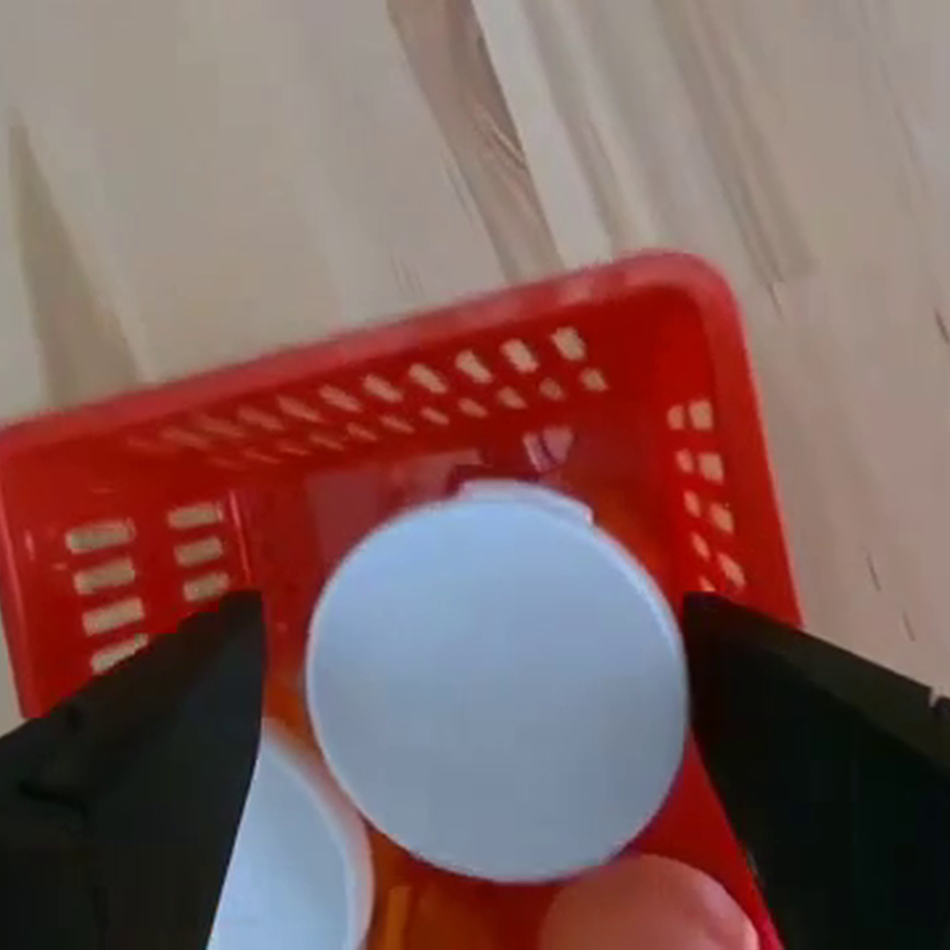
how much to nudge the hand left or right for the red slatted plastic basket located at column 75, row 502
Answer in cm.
left 6.9 centimetres
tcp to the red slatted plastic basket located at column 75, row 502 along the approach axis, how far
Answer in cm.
4.6 centimetres
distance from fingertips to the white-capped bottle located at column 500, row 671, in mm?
16 millimetres
